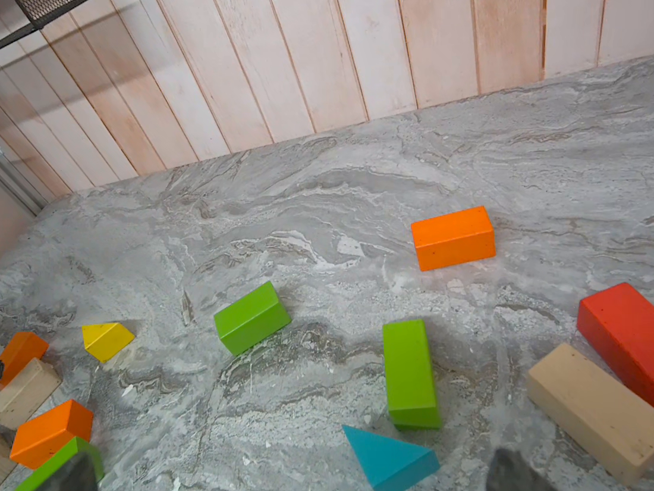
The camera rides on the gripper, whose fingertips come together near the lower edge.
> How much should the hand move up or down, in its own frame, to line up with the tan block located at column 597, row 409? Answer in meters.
0.074 meters down
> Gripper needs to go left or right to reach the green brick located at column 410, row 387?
right
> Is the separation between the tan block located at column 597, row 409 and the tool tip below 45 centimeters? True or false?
true
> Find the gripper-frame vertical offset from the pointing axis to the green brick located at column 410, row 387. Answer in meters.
0.099 meters down
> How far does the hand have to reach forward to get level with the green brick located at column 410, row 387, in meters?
0.127 meters
